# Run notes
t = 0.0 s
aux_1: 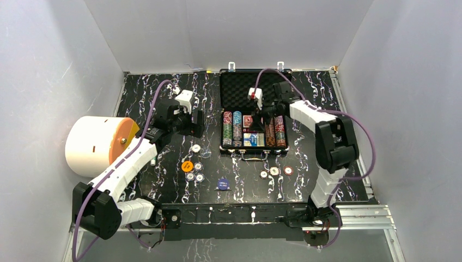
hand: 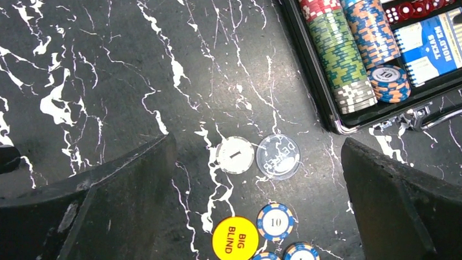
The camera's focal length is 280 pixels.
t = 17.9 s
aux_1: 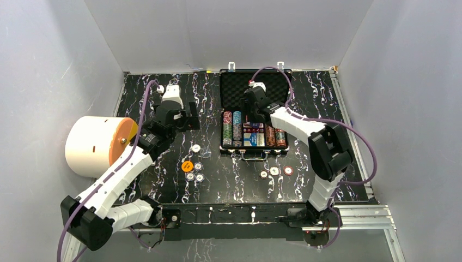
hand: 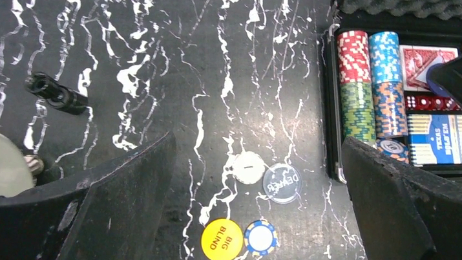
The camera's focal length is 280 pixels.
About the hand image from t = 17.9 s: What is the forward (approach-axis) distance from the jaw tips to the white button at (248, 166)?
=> Approx. 3.3 in.
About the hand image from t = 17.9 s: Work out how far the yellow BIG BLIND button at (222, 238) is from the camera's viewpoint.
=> Close to 13.0 in.
